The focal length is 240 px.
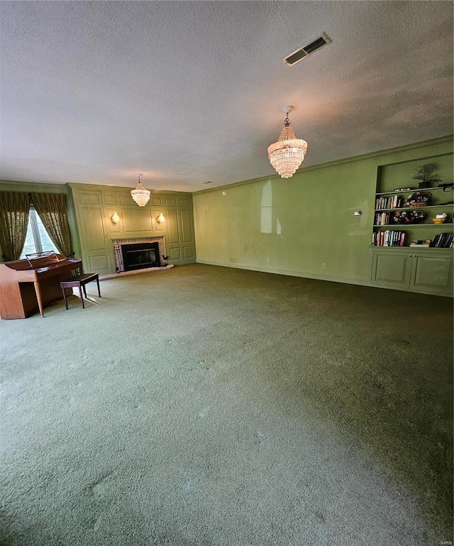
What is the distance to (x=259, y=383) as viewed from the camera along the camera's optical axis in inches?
84.4

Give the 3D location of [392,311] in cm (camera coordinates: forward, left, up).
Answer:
(369, -258, -60)

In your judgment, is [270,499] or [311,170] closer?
[270,499]

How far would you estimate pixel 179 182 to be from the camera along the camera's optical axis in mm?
6801

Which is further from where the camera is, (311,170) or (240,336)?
(311,170)

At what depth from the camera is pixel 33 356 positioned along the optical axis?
270 centimetres

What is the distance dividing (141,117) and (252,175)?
151 inches

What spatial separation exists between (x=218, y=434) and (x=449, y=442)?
149cm

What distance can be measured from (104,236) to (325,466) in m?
7.41

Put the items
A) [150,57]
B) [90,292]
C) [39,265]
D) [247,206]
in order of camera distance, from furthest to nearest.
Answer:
[247,206]
[90,292]
[39,265]
[150,57]

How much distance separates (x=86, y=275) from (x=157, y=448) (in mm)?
4254

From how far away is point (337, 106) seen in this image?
272 centimetres

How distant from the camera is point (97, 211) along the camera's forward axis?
22.5 feet

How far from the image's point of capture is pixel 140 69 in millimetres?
1975

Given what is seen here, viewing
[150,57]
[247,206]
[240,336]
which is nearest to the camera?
[150,57]

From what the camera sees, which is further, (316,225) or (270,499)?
(316,225)

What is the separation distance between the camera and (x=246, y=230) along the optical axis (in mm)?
7258

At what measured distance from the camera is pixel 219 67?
6.48 ft

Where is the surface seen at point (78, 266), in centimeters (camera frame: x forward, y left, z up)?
(503, 315, 14)

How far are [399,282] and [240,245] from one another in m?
4.25

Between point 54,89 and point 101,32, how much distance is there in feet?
3.30

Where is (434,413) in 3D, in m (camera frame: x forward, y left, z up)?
(1.76, -1.54, -1.04)

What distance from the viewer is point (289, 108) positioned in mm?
2707
